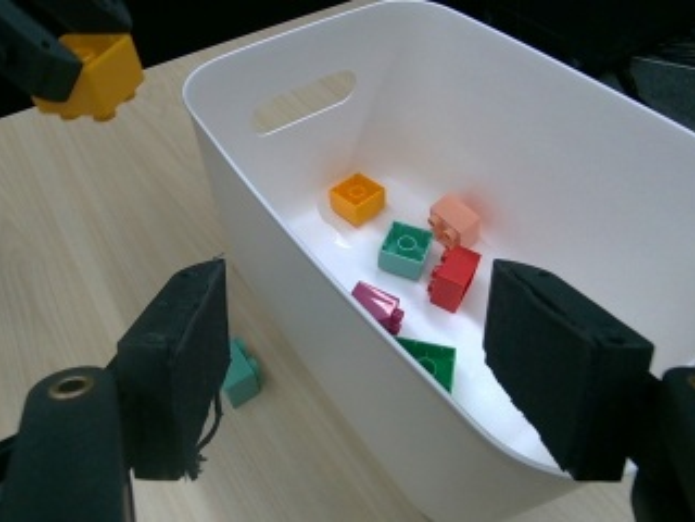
The depth of point (339,499) is 26 centimeters.
The depth of point (179,488) is 26 centimeters.
The depth of point (594,53) is 153 centimeters.
The depth of point (594,414) is 7 centimeters.
The depth of point (687,333) is 24 centimeters.
